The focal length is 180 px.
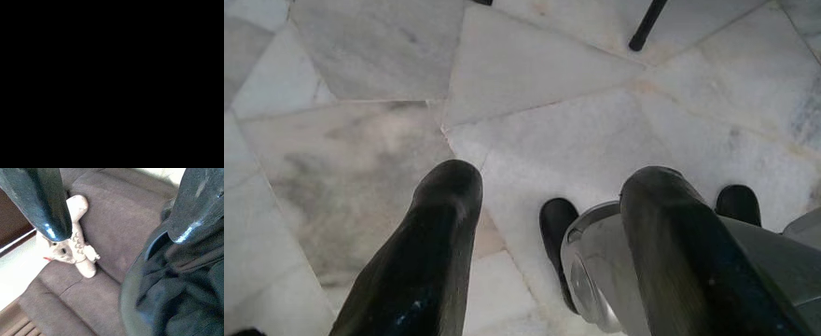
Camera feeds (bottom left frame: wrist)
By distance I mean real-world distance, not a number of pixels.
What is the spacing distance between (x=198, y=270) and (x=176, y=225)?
0.298 ft

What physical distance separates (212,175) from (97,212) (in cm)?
66.7

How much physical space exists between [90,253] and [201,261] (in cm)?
73.2

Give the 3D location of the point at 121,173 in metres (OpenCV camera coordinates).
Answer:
(0.041, -0.340, 0.782)

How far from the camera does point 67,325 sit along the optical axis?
90.8 centimetres

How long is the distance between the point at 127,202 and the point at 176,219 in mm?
574

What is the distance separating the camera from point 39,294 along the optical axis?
99.2 cm

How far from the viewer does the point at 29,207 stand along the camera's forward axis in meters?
0.07

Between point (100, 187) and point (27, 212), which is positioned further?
point (100, 187)

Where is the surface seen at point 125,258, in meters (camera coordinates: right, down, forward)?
(0.053, 0.023, 0.728)

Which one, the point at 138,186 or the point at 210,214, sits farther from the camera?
the point at 138,186

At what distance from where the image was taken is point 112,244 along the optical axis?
29.05 inches

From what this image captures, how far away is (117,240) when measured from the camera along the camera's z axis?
70.9 cm

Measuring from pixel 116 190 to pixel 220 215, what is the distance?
0.65 metres

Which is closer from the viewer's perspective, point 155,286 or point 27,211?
point 27,211

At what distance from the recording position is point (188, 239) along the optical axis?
0.09 metres

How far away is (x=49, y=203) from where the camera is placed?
69mm

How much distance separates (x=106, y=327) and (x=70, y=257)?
0.37m

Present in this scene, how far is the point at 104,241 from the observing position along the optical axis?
76.5 cm

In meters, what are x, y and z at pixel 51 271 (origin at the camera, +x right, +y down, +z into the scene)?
(-0.332, 0.108, 1.006)

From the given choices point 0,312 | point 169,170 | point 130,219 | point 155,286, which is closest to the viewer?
point 155,286

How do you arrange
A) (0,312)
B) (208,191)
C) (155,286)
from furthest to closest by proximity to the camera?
(0,312), (155,286), (208,191)

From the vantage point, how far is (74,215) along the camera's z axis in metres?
0.72
